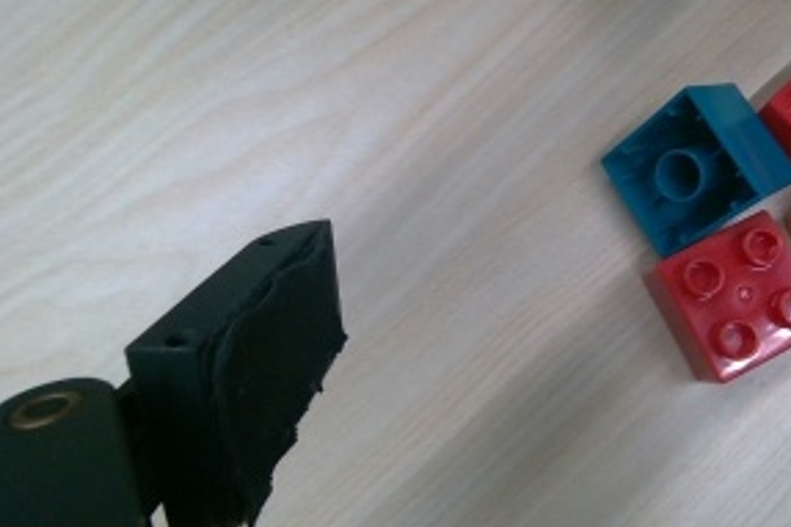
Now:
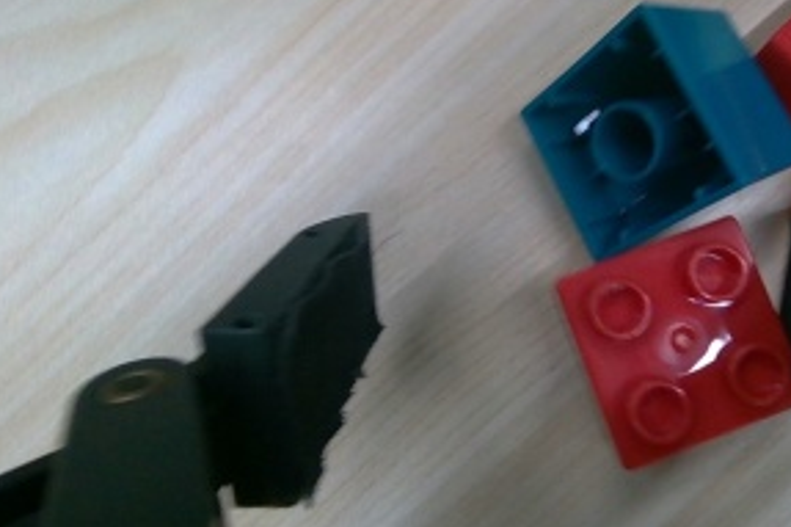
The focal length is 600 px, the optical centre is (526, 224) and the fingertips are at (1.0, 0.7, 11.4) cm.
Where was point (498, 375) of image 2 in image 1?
[588, 334]
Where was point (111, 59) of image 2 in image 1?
[299, 117]
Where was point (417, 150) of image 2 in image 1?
[522, 180]
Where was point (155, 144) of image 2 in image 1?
[334, 176]
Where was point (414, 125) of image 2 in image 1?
[519, 162]
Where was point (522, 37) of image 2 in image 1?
[593, 101]
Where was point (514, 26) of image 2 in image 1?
[587, 93]
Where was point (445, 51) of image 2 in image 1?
[538, 110]
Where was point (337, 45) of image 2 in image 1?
[462, 106]
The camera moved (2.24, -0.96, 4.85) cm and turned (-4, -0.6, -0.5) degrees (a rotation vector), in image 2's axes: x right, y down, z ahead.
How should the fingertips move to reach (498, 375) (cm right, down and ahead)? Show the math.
In image 1: (588, 334)
Lens distortion: small
Corrected for the turn = (588, 334) rotated by (4, 0.6, 0.5) degrees = (593, 292)
Parallax in x = 593 - 498 = 95 px
Pixels from centre = 593 - 526 = 67 px
Depth = (focal length * move right - pixels from centre * move ahead) / parallax = (600 * 2.24 - 67 * 4.85) / 95 = (1344 - 324.95) / 95 = 1019.05 / 95 = 10.7 cm
Right of the camera = (x - centre x) * depth / focal length = (498 - 526) * 10.7 / 600 = -0.5 cm
Down from the camera = (y - centre y) * depth / focal length = (375 - 224) * 10.7 / 600 = 2.7 cm
Offset = (right, down, depth) - fingertips = (-0.5, 2.7, 10.7) - (1.0, 0.7, 11.4) = (-1.5, 2.0, -0.7) cm
If I closed now, would that point be between the fingertips? maybe
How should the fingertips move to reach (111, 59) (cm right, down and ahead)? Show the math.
In image 1: (299, 117)
Lens distortion: small
Corrected for the turn = (299, 117) rotated by (4, 0.6, 0.5) degrees = (304, 72)
Parallax in x = 304 - 111 = 193 px
Pixels from centre = 304 - 526 = -222 px
Depth = (focal length * move right - pixels from centre * move ahead) / parallax = (600 * 2.24 - (-222) * 4.85) / 193 = (1344 - (-1076.7)) / 193 = 2420.7 / 193 = 12.5 cm
Right of the camera = (x - centre x) * depth / focal length = (111 - 526) * 12.5 / 600 = -8.6 cm
Down from the camera = (y - centre y) * depth / focal length = (59 - 224) * 12.5 / 600 = -3.4 cm
Offset = (right, down, depth) - fingertips = (-8.6, -3.4, 12.5) - (1.0, 0.7, 11.4) = (-9.6, -4.1, 1.1) cm
If I closed now, would that point be between the fingertips? no
